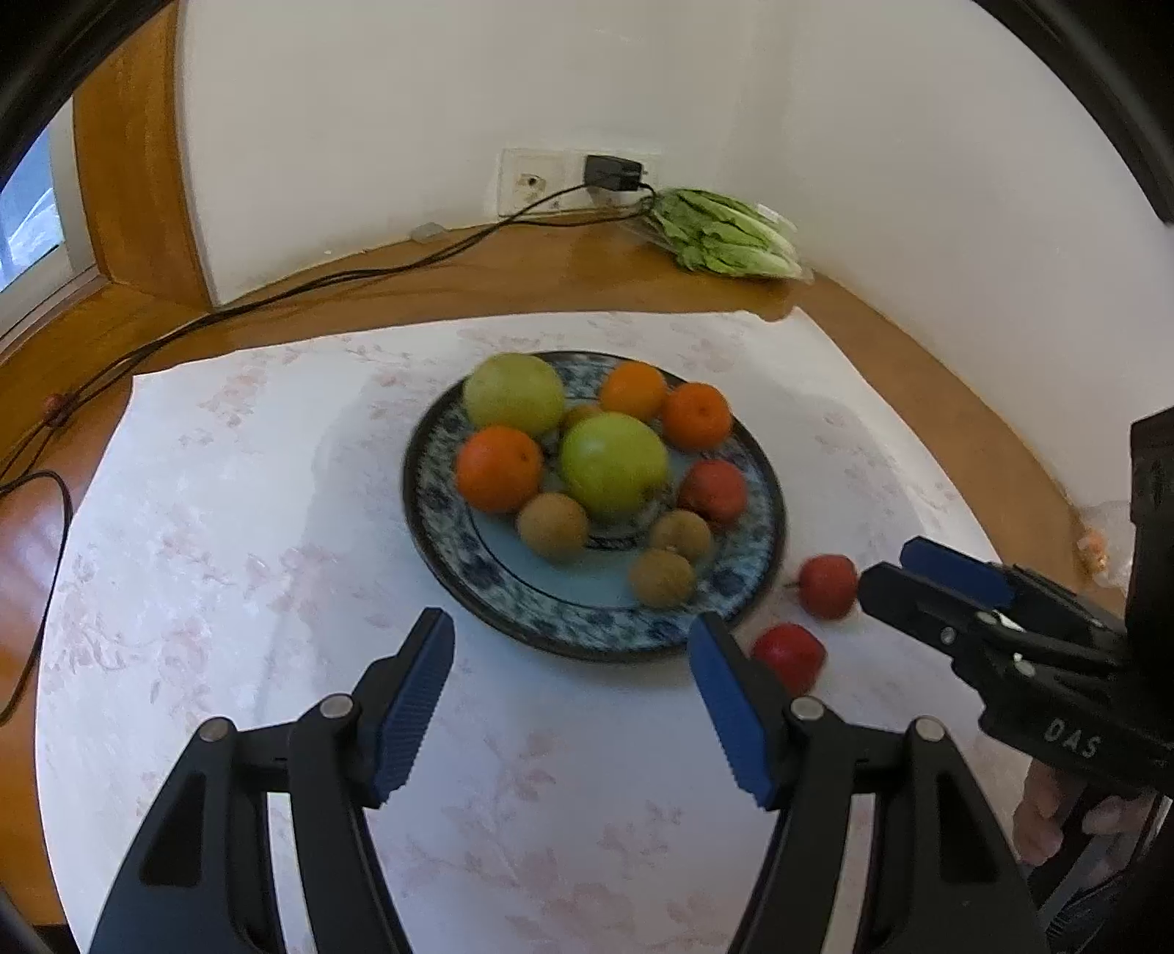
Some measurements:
object width the orange at (499, 461)	3 cm.
width of the brownish-yellow round fruit at (552, 525) in scene	3 cm.
the orange at (499, 461) depth	17 cm.
true distance the brownish-yellow round fruit at (552, 525) to the glazed patterned plate at (580, 610)	3 cm.
